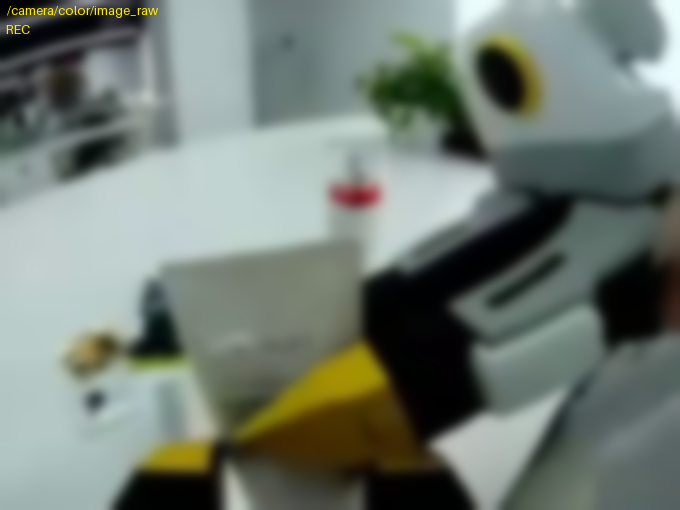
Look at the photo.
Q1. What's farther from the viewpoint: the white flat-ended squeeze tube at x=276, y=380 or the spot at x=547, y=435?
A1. The spot at x=547, y=435

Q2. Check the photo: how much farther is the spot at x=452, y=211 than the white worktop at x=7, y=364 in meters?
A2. Approximately 0.358 meters

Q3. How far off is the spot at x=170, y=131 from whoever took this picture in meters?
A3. Approximately 2.535 meters

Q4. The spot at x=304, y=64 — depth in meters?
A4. Approximately 2.983 meters

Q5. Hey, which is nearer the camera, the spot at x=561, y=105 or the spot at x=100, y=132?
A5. The spot at x=561, y=105

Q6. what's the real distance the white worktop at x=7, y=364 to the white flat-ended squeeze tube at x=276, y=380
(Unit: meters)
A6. Approximately 0.385 meters

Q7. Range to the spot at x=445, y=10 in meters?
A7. Approximately 1.966 meters

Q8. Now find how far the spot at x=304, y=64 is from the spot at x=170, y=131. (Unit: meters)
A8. Approximately 1.418 meters

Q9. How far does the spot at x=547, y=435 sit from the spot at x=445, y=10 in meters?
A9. Approximately 2.669 meters

